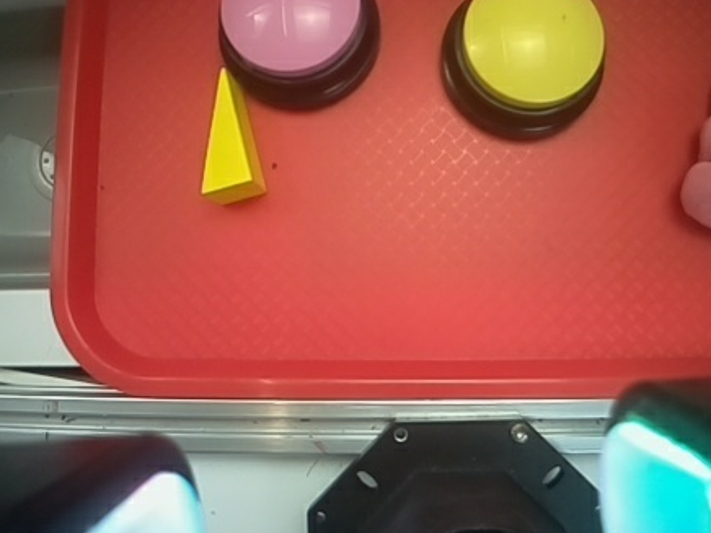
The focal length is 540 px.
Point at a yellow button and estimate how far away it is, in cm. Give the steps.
Pixel: (534, 31)
Edges: (463, 39), (604, 39)
Size in the image = 604 − 463 = 141 px
Real size ≈ 7.3 cm
Distance from the camera = focal length × real size ÷ size in the image = 540 × 7.3 ÷ 141 = 28.0 cm
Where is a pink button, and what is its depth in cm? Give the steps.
Pixel: (291, 7)
Edges: (220, 9), (361, 9)
Size in the image = 361 − 220 = 141 px
Real size ≈ 7.4 cm
Distance from the camera = focal length × real size ÷ size in the image = 540 × 7.4 ÷ 141 = 28.3 cm
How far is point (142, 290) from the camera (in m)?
0.302
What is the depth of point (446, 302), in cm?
30.2
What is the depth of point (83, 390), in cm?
30.4
